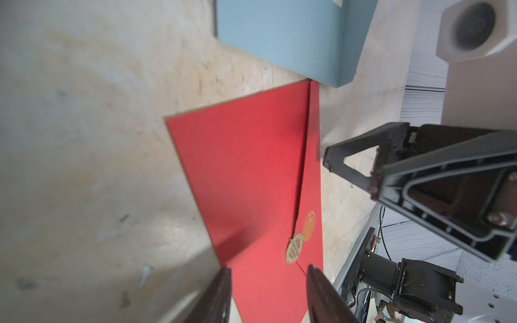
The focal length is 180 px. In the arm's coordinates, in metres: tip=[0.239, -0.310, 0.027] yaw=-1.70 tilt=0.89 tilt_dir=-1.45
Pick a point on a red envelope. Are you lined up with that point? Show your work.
Red envelope: pixel (246, 144)
Going straight down, the gripper lands at: (246, 260)
Error right in the image ≈ 0.001 m
Error up in the image ≈ 0.063 m
Image right, in the arm's axes = (cos(yaw), sin(yaw)) = (cos(-1.70), sin(-1.70)) = (-0.129, -0.992)
Image up, in the arm's axes = (-sin(yaw), cos(yaw)) = (0.992, -0.129)
Move = error right · image right + error up · image up = 0.001 · (-0.129, -0.992) + 0.063 · (0.992, -0.129) = (0.062, -0.009) m
New position = tip + move = (0.239, -0.310) + (0.062, -0.009) = (0.301, -0.319) m
Distance to move = √(0.062² + (-0.009)²) = 0.063 m
Lined up (within 0.02 m)? 0.063 ≥ 0.02, so no
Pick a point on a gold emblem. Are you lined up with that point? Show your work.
Gold emblem: pixel (295, 245)
Going straight down, the gripper lands at: (246, 260)
Error right in the image ≈ 0.054 m
Error up in the image ≈ -0.020 m (measured parallel to the ground, though from here the point appears above the landing spot)
Image right, in the arm's axes = (cos(yaw), sin(yaw)) = (cos(-1.70), sin(-1.70)) = (-0.129, -0.992)
Image up, in the arm's axes = (-sin(yaw), cos(yaw)) = (0.992, -0.129)
Move = error right · image right + error up · image up = 0.054 · (-0.129, -0.992) + (-0.020) · (0.992, -0.129) = (-0.027, -0.051) m
New position = tip + move = (0.239, -0.310) + (-0.027, -0.051) = (0.212, -0.361) m
Distance to move = √((-0.027)² + (-0.051)²) = 0.058 m
Lined up (within 0.02 m)? 0.058 ≥ 0.02, so no
